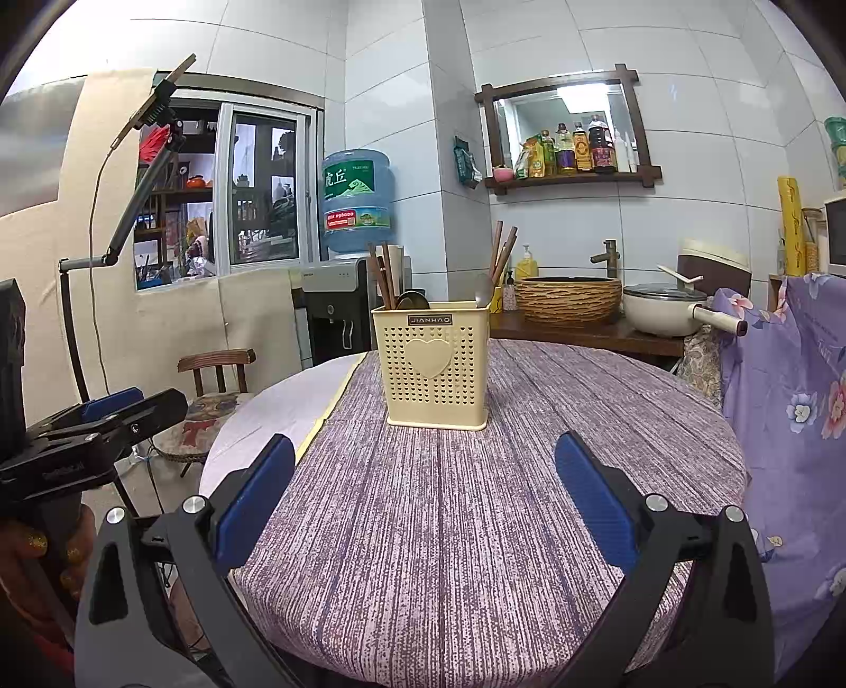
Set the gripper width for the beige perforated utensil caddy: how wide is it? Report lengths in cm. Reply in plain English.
Just about 13.2 cm.
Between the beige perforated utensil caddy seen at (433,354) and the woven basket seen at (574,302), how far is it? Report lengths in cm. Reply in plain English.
About 66.7 cm, straight-line.
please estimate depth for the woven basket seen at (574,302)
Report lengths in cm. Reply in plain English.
Estimated at 87.8 cm.
